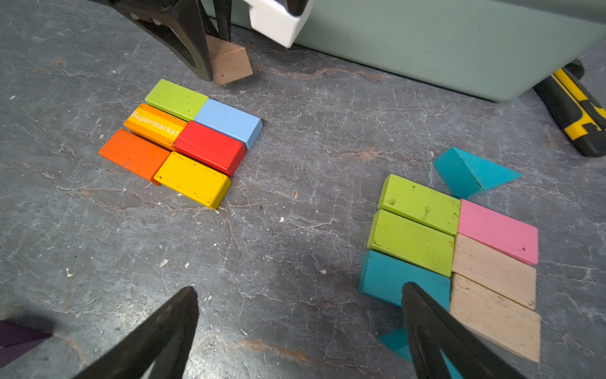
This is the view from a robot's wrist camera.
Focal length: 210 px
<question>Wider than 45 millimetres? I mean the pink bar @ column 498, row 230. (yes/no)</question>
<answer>No</answer>
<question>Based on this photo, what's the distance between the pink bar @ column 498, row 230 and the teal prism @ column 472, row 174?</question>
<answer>4.6 centimetres</answer>
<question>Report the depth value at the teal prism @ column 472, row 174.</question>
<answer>17.2 centimetres</answer>
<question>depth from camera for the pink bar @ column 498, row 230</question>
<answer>16.9 centimetres</answer>
